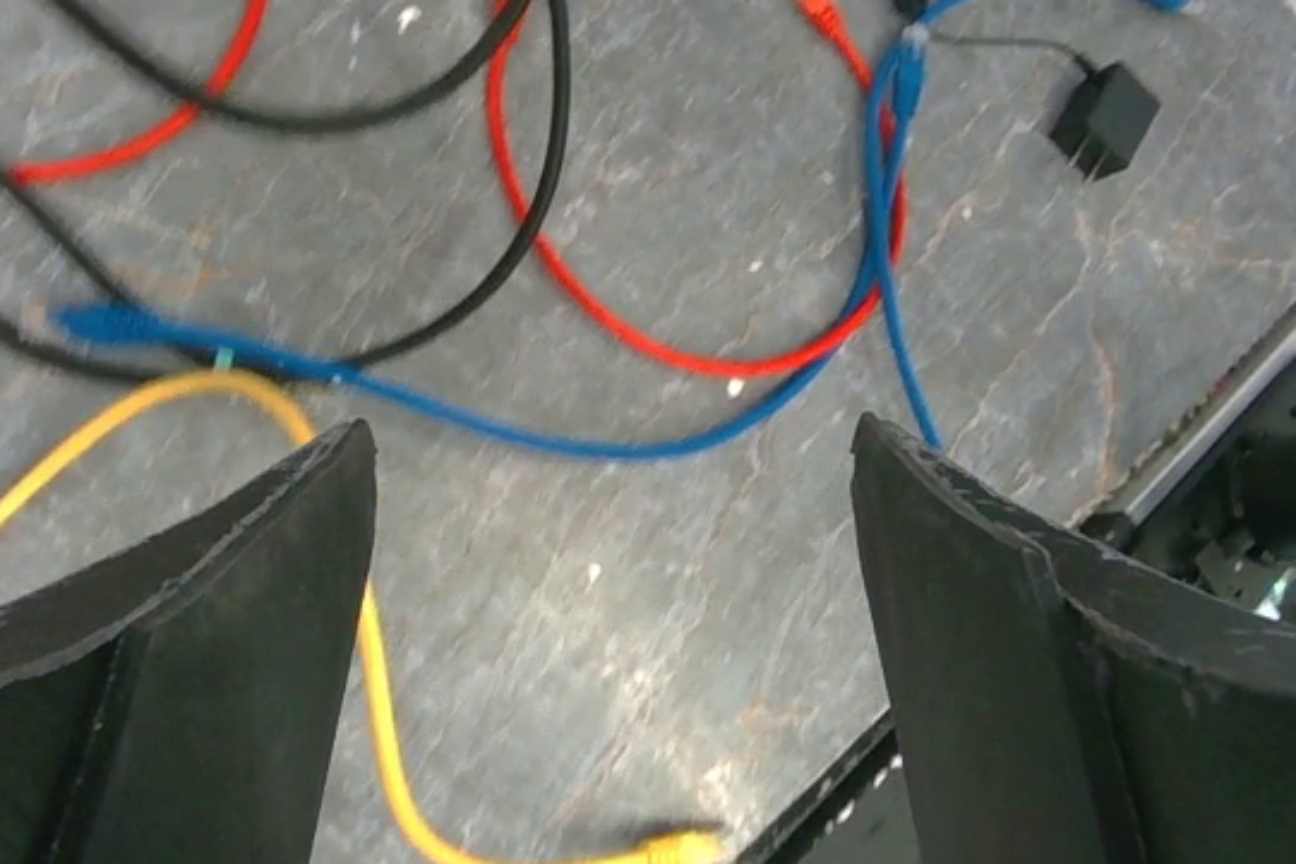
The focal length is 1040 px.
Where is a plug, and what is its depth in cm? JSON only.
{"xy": [1110, 106], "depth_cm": 52.2}
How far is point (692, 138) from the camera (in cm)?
45.8
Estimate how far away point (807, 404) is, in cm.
45.4
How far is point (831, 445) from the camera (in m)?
0.454
